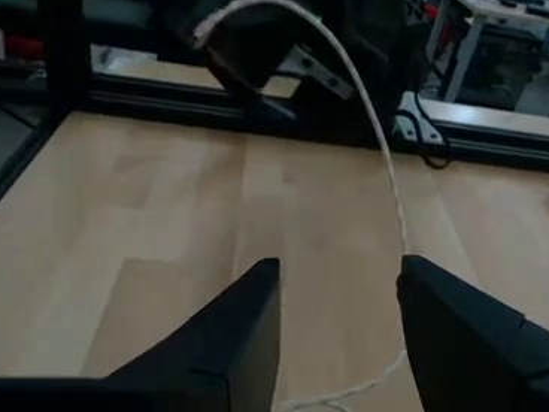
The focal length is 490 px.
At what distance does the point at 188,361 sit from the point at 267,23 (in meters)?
0.245

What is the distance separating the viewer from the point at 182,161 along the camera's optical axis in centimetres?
50.6

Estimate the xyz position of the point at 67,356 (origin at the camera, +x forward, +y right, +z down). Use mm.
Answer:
(309, -129, 94)

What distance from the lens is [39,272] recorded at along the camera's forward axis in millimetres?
359

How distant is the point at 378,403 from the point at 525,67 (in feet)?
11.028

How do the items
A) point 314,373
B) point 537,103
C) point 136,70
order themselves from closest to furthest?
point 314,373 → point 136,70 → point 537,103

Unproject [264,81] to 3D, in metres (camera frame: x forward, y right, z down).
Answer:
(0.297, -0.006, -0.077)

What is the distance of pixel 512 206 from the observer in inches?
20.74

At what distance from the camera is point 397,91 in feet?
1.751

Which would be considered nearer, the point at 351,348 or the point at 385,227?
the point at 351,348

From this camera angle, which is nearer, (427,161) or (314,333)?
(314,333)

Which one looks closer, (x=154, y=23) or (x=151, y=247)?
(x=151, y=247)

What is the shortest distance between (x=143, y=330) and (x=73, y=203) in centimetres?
15.6

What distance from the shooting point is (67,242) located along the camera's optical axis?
1.275 ft

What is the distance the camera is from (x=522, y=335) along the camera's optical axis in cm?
6.7

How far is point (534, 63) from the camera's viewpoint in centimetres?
308.3

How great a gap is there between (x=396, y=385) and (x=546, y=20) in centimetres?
256.7

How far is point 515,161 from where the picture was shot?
59.8 cm

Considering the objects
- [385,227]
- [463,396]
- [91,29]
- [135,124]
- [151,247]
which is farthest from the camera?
[91,29]

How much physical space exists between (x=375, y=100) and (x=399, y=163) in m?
0.081

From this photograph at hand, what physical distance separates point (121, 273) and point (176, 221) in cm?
7.4

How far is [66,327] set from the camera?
0.325 metres

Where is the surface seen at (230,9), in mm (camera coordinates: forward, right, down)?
(234, -21, -96)
